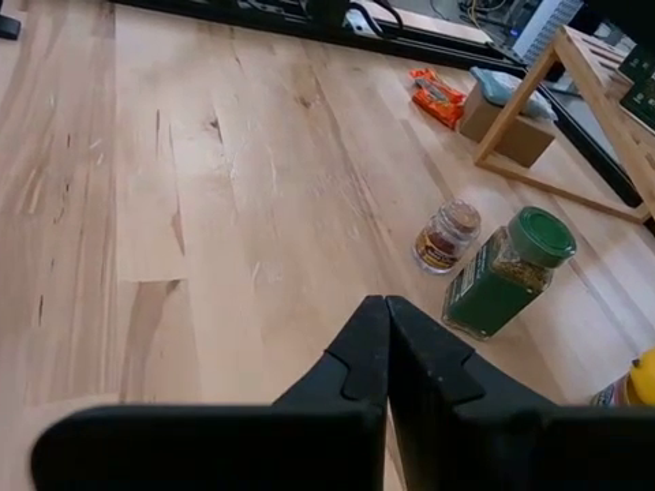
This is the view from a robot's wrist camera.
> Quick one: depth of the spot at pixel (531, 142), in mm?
About 538 millimetres.
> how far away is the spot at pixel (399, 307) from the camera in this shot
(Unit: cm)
About 9.5 centimetres.
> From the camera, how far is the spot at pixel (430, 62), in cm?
About 67.9 centimetres.
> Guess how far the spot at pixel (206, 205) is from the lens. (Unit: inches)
About 14.0 inches.
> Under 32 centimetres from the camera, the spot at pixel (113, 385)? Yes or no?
Yes.
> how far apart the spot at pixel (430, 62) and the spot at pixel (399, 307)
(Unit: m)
About 0.672 metres.
